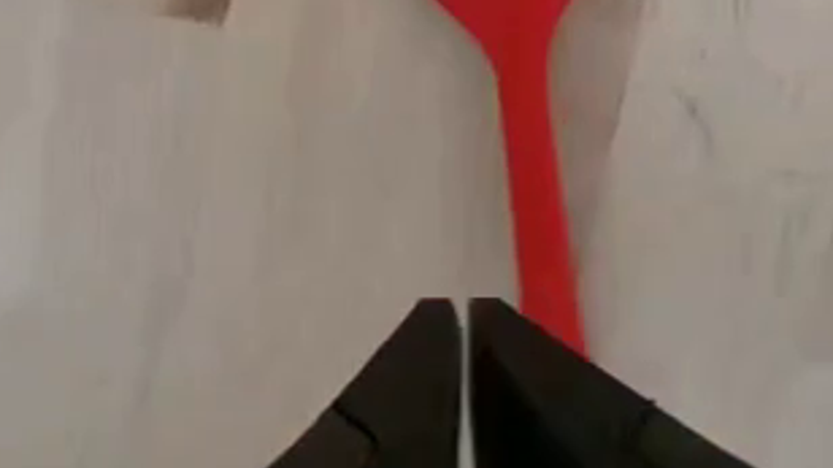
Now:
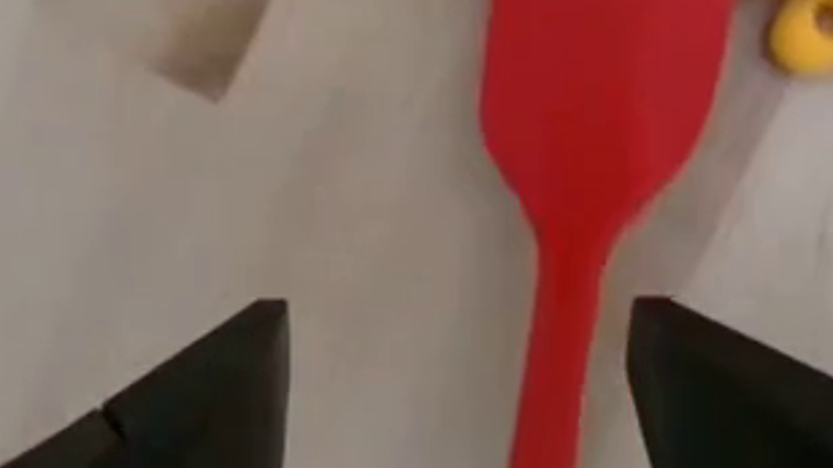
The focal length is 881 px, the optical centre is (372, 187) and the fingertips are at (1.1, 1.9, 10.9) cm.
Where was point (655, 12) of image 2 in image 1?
out of view
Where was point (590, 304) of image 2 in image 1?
[541, 97]
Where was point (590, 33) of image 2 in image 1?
out of view
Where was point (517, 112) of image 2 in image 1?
out of view
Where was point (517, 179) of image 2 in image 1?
[461, 14]
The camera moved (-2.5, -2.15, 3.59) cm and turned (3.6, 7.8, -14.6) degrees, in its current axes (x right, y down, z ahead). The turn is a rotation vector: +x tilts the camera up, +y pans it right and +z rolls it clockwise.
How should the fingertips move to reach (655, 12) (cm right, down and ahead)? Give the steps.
In image 1: out of view, so can't triangulate
Depth ~ 14.7 cm
Right of the camera = (x - centre x) * depth / focal length = (655 - 372) * 14.7 / 881 = 4.7 cm
Down from the camera = (y - centre y) * depth / focal length = (12 - 187) * 14.7 / 881 = -2.9 cm
Offset = (right, down, depth) - fingertips = (4.7, -2.9, 14.7) - (1.1, 1.9, 10.9) = (3.6, -4.8, 3.8) cm
Would the fingertips close on that exact spot? no
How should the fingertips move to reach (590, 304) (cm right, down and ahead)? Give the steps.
In image 1: (541, 97)
Lens distortion: small
With the camera's turn undone = (541, 97) rotated by (-3.6, -7.8, 14.6) degrees = (430, 183)
Shift in x = 430 - 590 = -160 px
Pixels from centre = 430 - 372 = 58 px
Depth = (focal length * move right - pixels from centre * move ahead) / shift = (881 * (-2.5) - 58 * 3.59) / (-160) = (-2202.5 - 208.22) / (-160) = -2410.72 / (-160) = 15.1 cm
Right of the camera = (x - centre x) * depth / focal length = (590 - 372) * 15.1 / 881 = 3.7 cm
Down from the camera = (y - centre y) * depth / focal length = (304 - 187) * 15.1 / 881 = 2.0 cm
Offset = (right, down, depth) - fingertips = (3.7, 2.0, 15.1) - (1.1, 1.9, 10.9) = (2.6, 0.1, 4.2) cm
Would the fingertips close on that exact spot? no
